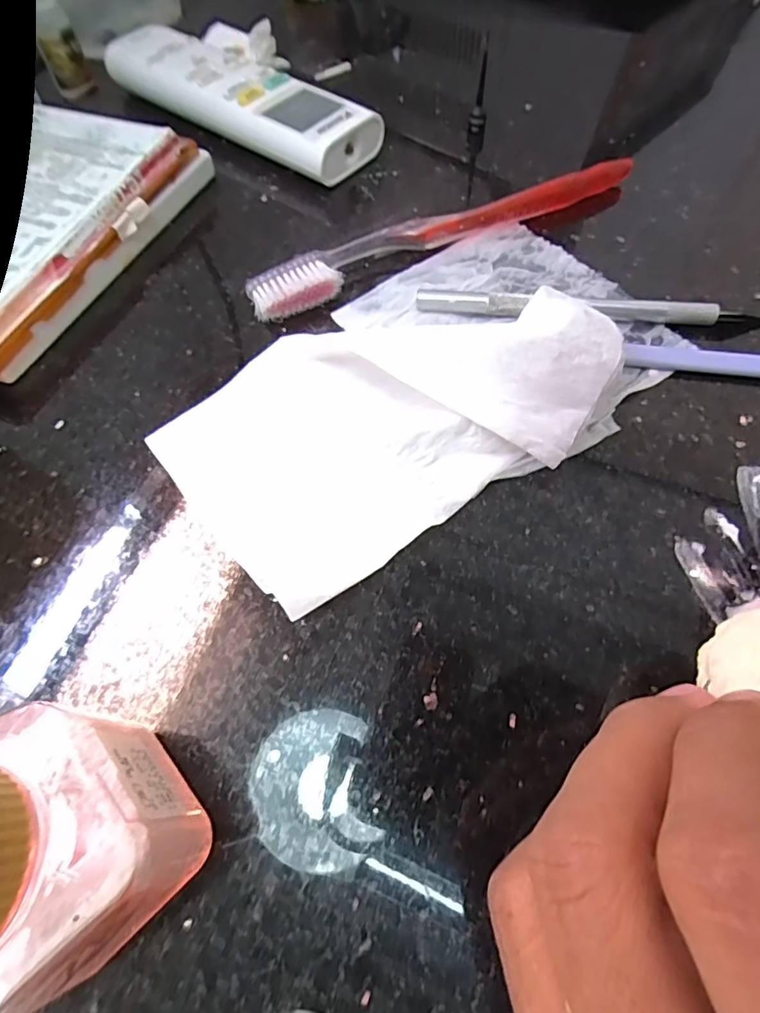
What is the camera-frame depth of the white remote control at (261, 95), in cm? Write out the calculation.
Edges: (114, 39), (372, 160)
Actual size across the view: about 15.4 cm
Size in the image = sqrt((372 - 114)^2 + (160 - 39)^2) = 285 px
Focal length: about 510 px
Depth = focal length * actual size / size in the image = 510 * 15.4 / 285 = 27.6 cm
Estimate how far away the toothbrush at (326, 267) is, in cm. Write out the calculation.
Edges: (252, 306), (629, 158)
Actual size across the view: about 18.0 cm
Size in the image = sqrt((629 - 252)^2 + (306 - 158)^2) = 405 px
Depth = focal length * actual size / size in the image = 510 * 18.0 / 405 = 22.7 cm
